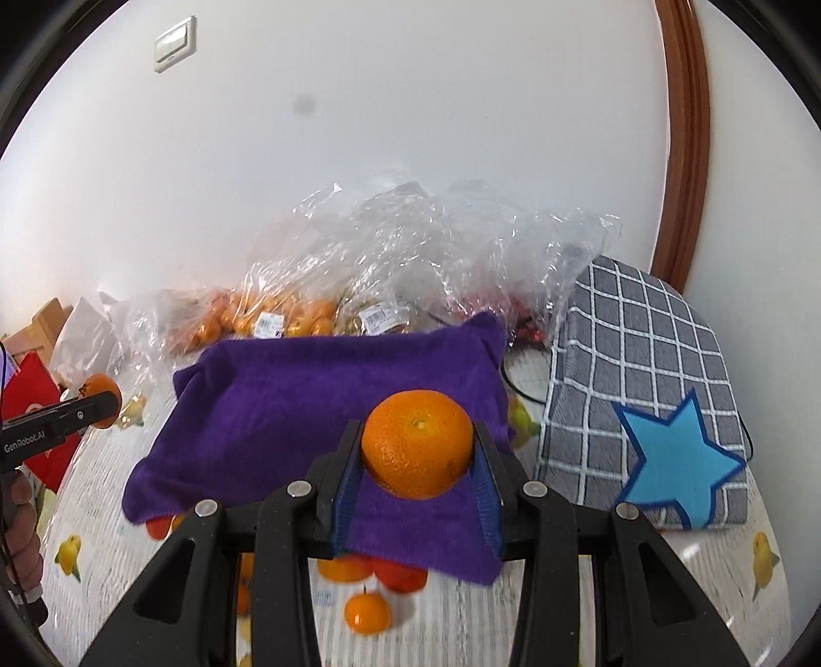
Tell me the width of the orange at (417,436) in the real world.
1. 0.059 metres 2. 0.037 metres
2
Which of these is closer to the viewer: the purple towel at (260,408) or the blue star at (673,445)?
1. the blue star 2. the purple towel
1
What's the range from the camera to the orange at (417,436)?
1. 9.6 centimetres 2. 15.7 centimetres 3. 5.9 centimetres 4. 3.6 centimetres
1
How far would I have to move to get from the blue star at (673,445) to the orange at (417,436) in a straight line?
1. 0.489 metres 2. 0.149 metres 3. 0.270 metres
3
